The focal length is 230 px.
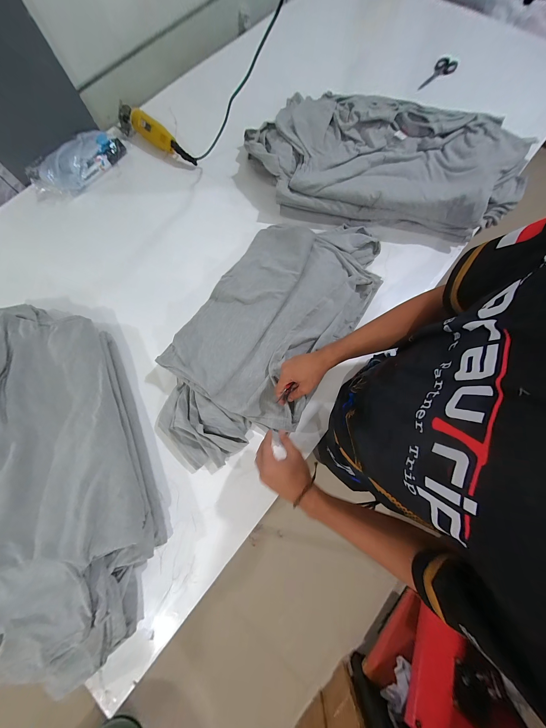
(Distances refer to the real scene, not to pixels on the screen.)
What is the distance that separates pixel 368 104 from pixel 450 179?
30.6 cm

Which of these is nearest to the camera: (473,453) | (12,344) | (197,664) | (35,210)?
(473,453)

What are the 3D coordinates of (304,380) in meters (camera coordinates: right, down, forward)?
(0.064, 0.033, 0.475)

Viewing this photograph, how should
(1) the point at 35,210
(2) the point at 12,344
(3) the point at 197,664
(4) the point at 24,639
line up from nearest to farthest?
1. (4) the point at 24,639
2. (2) the point at 12,344
3. (1) the point at 35,210
4. (3) the point at 197,664

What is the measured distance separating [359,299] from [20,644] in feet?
3.016

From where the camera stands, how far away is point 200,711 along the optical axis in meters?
1.103

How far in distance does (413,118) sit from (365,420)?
0.832 meters

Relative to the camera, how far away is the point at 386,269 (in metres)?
0.661

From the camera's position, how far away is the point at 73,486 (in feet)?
1.476

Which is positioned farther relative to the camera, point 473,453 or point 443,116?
point 443,116

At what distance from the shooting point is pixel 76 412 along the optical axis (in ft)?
1.609

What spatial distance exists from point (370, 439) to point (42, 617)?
23.70 inches

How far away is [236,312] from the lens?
1.940 feet

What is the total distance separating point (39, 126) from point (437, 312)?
124.2cm

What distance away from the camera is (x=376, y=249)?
2.142 ft

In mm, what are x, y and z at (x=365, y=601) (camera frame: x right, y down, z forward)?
(585, 1498, 1468)

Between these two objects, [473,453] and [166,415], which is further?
[166,415]

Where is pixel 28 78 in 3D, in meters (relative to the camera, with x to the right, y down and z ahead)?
(-0.684, -0.800, 0.651)

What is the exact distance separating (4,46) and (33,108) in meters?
0.111

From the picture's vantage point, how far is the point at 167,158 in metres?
0.806

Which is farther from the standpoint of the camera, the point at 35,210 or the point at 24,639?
the point at 35,210

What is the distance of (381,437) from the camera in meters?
0.320

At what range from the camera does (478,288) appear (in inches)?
13.75
